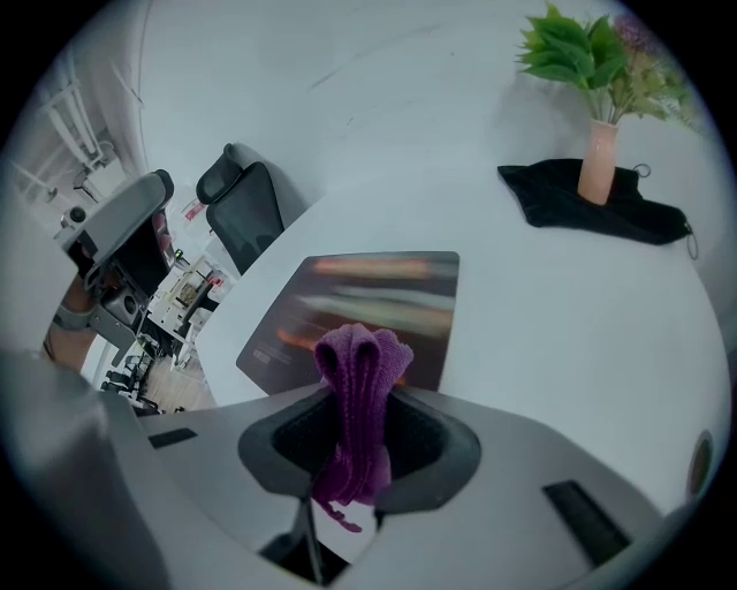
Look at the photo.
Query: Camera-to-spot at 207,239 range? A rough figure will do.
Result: 105 cm
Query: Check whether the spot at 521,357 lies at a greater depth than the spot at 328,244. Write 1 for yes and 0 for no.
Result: 0
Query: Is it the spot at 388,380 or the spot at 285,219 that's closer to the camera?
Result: the spot at 388,380
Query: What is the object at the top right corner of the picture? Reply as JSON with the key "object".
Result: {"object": "pink vase with green leaves and flowers"}
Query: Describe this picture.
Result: A fisheye view from a gripper shows its jaws holding a purple cloth over a white table with a dark patterned mat and a vase of greenery on black fabric, with office chairs and a cluttered work area off to the left.
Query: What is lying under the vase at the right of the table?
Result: A black cloth bag
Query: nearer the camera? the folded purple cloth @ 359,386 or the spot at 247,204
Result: the folded purple cloth @ 359,386
